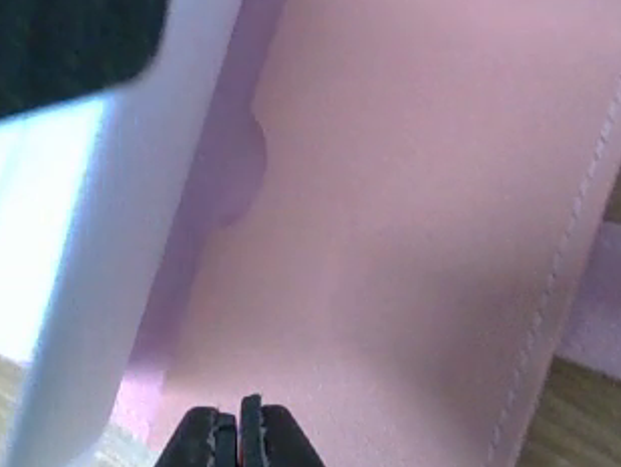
depth of pixel [366, 228]
Looks like 5.4 in.
depth from camera for pixel [615, 387]
Pixel [615, 387] sits about 4.9 in away.
Compute the depth of pixel [415, 383] in camera coordinates.
Maybe 5.3 in.
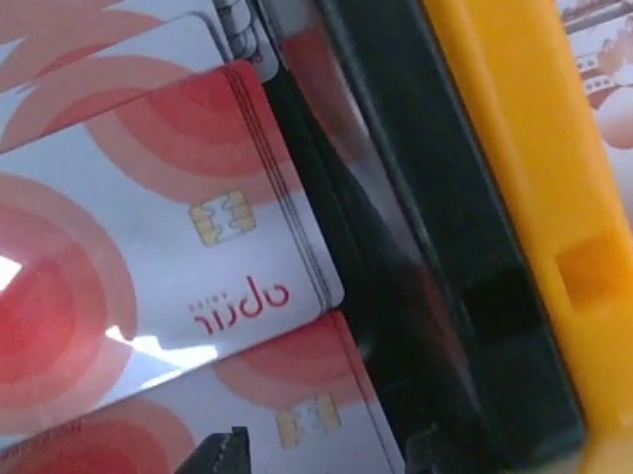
depth of pixel [58, 156]
Looks like 4.9 in.
depth from camera for pixel [123, 181]
Pixel [123, 181] sits about 5.0 in away.
Compute the depth of pixel [28, 53] in camera coordinates.
Maybe 4.9 in.
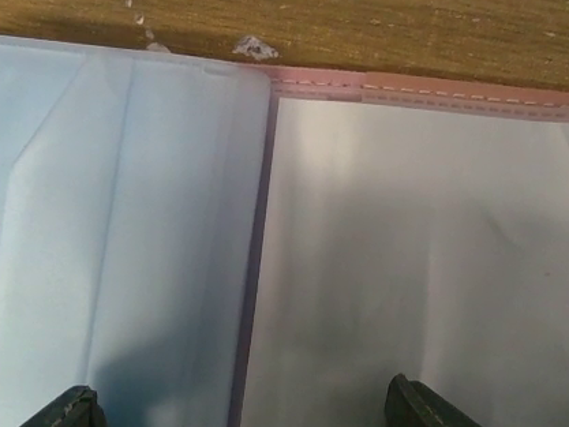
depth of pixel [17, 216]
Looks like 3.6 in.
depth from camera for pixel [407, 112]
Pixel [407, 112] sits about 4.0 in away.
Compute the depth of pixel [349, 299] in camera coordinates.
Maybe 4.0 in.
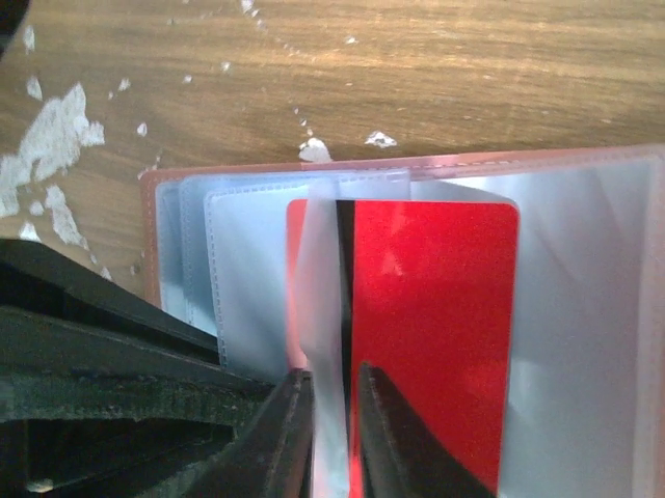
depth of pixel [472, 220]
Looks like 3.5 in.
depth from camera for pixel [411, 247]
Pixel [411, 247] sits about 3.6 in away.
Compute the depth of pixel [576, 136] in camera coordinates.
Maybe 3.8 in.
